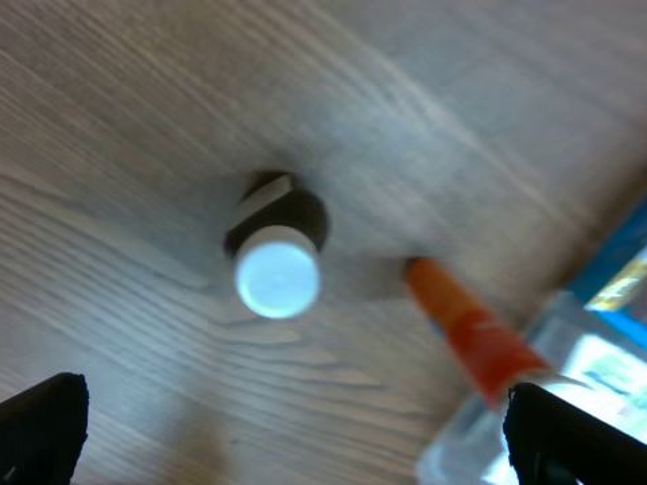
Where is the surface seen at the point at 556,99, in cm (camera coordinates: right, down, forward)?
(13.0, -8.1, 25.4)

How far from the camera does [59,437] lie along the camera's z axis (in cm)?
8.2

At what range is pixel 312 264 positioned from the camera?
149 mm

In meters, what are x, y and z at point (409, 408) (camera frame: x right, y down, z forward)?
(0.058, 0.115, 0.304)

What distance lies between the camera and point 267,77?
23.4 centimetres

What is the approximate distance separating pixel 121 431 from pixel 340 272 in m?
0.185

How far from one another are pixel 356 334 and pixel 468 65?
0.171 m

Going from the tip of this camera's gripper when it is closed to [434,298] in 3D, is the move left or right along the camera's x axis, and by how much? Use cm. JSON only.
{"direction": "right", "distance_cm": 6.4}

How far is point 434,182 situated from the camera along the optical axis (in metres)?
0.260

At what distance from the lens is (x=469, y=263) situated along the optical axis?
27.7cm

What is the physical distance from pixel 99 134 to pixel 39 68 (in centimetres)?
4.4

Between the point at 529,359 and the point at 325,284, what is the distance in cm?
12.9

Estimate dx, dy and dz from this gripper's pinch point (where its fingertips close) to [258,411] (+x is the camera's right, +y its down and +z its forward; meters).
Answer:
(-0.037, 0.081, 0.199)

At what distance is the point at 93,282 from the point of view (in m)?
0.257

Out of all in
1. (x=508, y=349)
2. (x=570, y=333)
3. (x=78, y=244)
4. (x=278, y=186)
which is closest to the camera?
(x=508, y=349)

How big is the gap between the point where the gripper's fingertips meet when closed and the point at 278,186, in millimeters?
145

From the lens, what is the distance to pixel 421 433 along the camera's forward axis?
311 mm

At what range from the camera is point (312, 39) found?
0.231 metres

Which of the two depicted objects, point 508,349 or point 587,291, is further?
point 587,291

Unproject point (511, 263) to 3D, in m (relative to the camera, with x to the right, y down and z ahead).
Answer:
(0.117, 0.013, 0.280)

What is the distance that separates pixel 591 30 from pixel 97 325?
1.088ft

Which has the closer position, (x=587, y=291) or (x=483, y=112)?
(x=483, y=112)

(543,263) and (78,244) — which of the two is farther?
(543,263)

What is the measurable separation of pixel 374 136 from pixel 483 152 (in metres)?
0.065

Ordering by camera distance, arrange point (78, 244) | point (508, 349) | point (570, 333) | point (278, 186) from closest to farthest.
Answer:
point (508, 349) → point (278, 186) → point (78, 244) → point (570, 333)

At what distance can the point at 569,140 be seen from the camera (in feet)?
0.857

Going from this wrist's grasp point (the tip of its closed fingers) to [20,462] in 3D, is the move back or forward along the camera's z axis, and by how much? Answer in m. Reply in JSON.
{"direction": "back", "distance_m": 0.024}
